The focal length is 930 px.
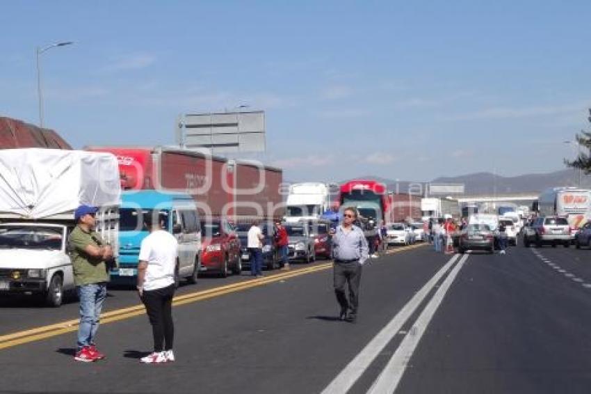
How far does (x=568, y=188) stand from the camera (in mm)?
67875

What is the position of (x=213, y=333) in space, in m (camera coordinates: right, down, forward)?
(-1.24, 2.07, 14.20)

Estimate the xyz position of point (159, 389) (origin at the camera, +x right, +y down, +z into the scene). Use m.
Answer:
(-1.38, 1.96, 9.52)

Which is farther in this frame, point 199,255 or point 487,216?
point 487,216

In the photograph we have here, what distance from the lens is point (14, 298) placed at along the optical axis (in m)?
20.2

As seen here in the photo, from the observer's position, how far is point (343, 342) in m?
13.0

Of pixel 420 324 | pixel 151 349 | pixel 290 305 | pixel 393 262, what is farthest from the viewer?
pixel 393 262

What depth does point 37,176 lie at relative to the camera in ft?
65.0

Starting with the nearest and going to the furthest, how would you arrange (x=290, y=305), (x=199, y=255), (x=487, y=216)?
(x=290, y=305) < (x=199, y=255) < (x=487, y=216)

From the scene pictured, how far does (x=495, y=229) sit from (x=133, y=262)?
96.5 ft

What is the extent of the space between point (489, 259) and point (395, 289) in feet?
60.4

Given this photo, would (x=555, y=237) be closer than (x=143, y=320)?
No

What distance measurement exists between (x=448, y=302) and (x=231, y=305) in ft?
14.8

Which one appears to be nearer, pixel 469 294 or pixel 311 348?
pixel 311 348

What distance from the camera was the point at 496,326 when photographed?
15.0m

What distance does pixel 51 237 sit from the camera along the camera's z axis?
62.6ft

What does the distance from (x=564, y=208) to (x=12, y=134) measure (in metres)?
41.9

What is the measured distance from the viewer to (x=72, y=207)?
19.7 meters

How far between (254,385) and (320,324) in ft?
18.9

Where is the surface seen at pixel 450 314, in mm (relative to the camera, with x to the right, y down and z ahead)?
(2800, 2120, 16906)

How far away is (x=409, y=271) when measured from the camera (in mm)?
30922

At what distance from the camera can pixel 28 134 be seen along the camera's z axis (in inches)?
1433

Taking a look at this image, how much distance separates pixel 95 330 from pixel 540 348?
5.81 metres
